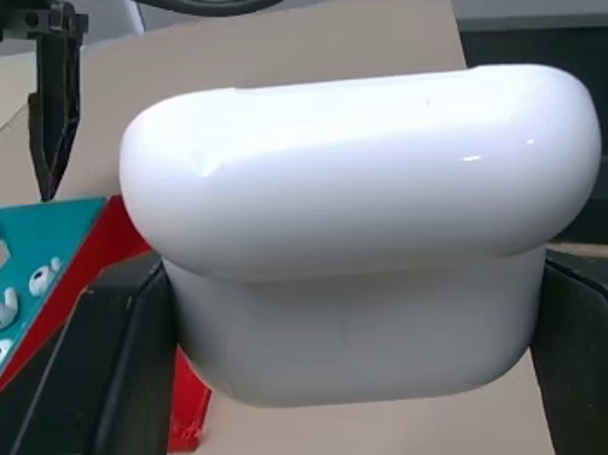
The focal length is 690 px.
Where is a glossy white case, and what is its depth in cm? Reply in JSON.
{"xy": [350, 232], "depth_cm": 7.2}
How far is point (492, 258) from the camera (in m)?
0.08
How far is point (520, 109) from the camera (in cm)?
7.1
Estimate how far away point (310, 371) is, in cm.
9.0
